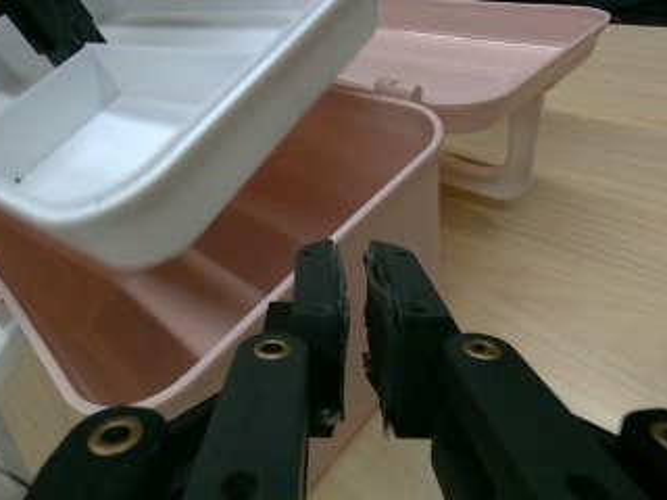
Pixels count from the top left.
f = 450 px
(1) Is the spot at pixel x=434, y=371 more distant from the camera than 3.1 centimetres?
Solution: Yes.
